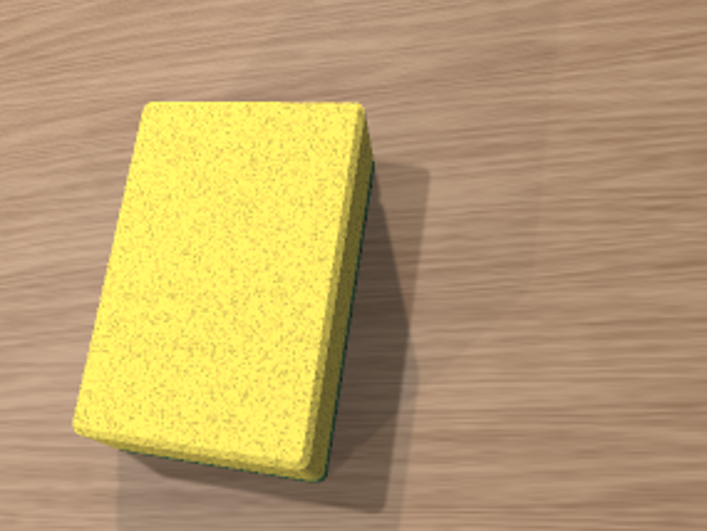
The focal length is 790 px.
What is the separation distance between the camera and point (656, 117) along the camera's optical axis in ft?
0.907

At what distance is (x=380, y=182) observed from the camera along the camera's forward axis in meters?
0.280

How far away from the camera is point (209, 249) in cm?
23.7

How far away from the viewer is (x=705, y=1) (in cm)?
28.9

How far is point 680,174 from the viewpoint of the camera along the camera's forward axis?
269 mm

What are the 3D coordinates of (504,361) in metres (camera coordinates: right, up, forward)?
(0.045, -0.030, 0.253)

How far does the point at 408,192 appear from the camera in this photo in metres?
0.277

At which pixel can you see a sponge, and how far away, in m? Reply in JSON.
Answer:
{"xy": [231, 286], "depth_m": 0.232}

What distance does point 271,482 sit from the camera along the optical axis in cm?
24.6

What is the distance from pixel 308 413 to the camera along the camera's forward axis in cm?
21.5
